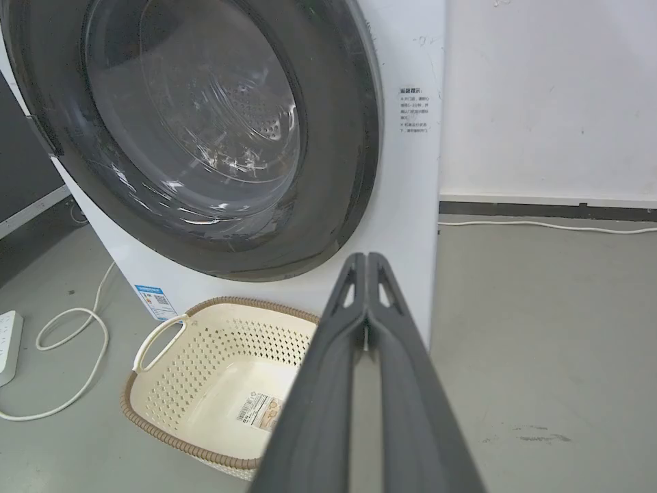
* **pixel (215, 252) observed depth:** 520mm.
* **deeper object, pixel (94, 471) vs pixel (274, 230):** Pixel (94, 471).
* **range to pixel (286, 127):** 436mm.
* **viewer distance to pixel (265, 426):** 576mm.
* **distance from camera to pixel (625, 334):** 593mm.
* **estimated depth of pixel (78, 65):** 442mm.
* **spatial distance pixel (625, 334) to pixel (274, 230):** 691mm.
